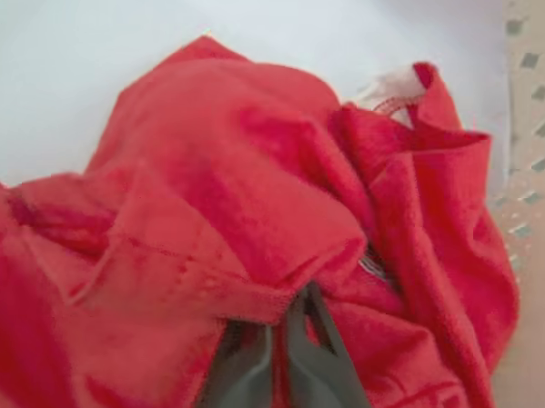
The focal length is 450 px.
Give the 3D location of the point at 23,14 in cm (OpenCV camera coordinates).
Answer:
(-9.7, -7.3, 17.7)

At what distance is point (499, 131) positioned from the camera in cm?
17.4

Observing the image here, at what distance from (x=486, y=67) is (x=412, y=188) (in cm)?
7.8

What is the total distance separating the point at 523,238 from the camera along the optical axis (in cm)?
15.1

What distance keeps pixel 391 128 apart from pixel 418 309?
59mm

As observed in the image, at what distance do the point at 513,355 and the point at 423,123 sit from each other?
0.261ft

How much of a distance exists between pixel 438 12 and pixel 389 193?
0.278ft

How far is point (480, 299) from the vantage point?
130 mm

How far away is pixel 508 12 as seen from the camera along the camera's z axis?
155mm

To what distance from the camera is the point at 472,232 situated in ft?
0.424

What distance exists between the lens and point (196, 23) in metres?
0.180

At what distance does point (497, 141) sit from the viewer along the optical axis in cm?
17.4

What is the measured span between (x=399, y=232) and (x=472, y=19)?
9.1cm

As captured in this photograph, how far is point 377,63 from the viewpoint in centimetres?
18.1

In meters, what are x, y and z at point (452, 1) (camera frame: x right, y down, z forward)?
(0.064, -0.072, 0.165)

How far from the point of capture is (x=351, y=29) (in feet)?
0.591

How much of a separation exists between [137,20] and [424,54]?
0.113 metres

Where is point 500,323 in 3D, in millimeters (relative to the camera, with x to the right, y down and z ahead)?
(68, 36, 128)
